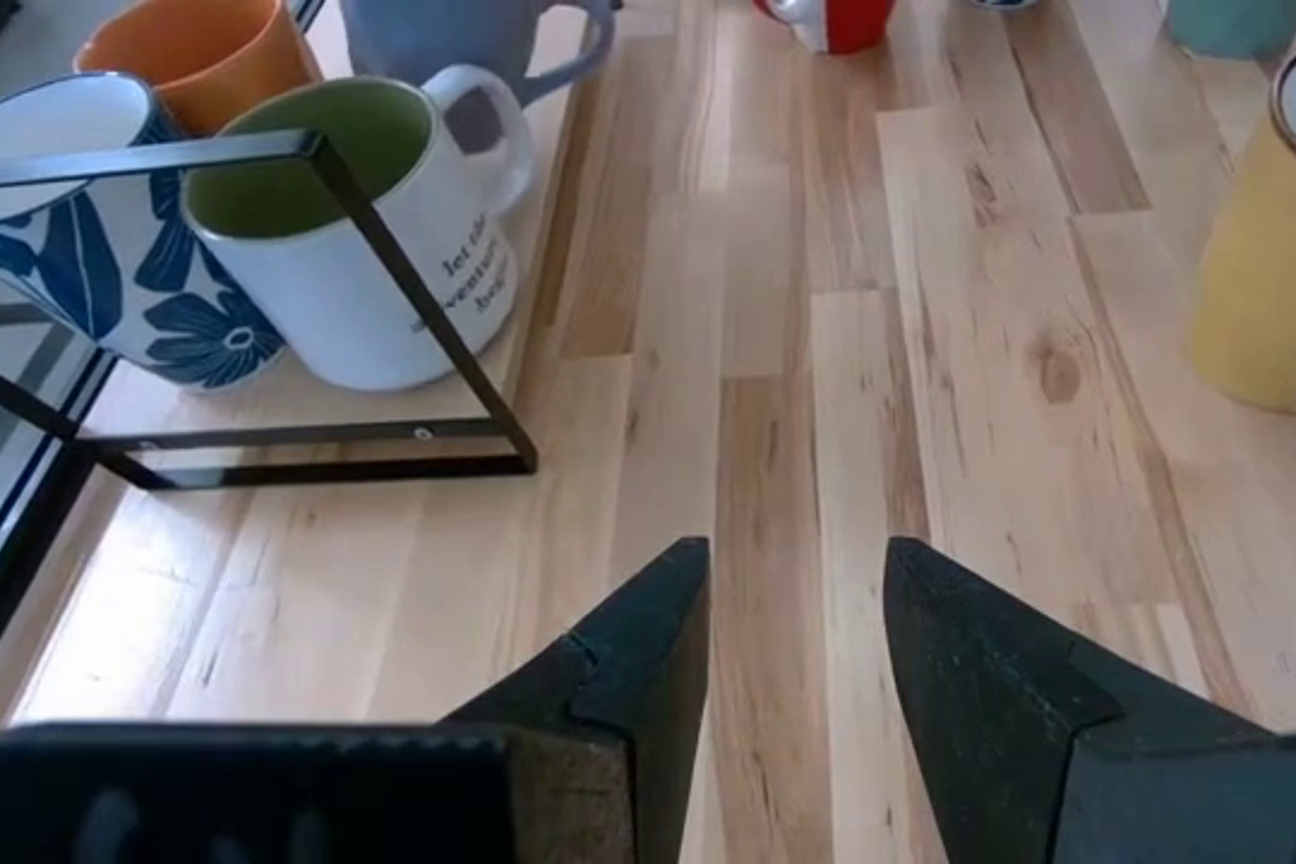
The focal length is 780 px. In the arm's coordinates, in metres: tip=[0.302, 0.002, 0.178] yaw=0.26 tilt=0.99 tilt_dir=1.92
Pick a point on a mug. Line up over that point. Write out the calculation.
Mug: at (265, 214)
Going straight down, the gripper lands at: (850, 822)
Offset right in the image ~ -0.182 m
Offset up in the image ~ 0.174 m
Image right, in the arm's axes = (cos(yaw), sin(yaw)) = (cos(0.26), sin(0.26)) = (0.966, 0.257)
Image up, in the arm's axes = (-sin(yaw), cos(yaw)) = (-0.257, 0.966)
Move = offset right * image right + offset up * image up = -0.182 * (0.966, 0.257) + 0.174 * (-0.257, 0.966) = (-0.221, 0.121) m
Goal = tip + move = (0.302, 0.002) + (-0.221, 0.121) = (0.081, 0.123) m
Distance to move = sqrt((-0.221)**2 + 0.121**2) = 0.252 m
Lined up before the move (within 0.02 m)? 0.252 >= 0.02, so no
